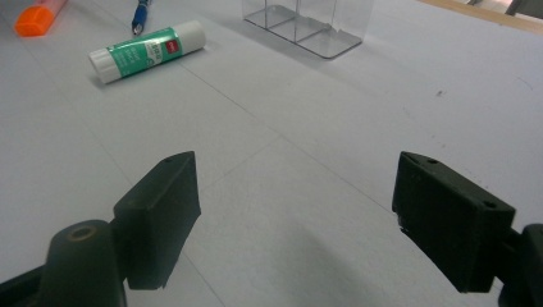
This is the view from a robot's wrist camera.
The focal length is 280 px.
The real-world distance between point [418, 58] and point [357, 200] is approximately 6.9 inches.
The real-world distance between point [538, 157] and point [176, 65] is approximately 11.0 inches.
The real-world distance between point [229, 117] and point [397, 99] is approximately 5.2 inches.
From where the picture was taken, point [538, 157] is about 7.1 inches away.
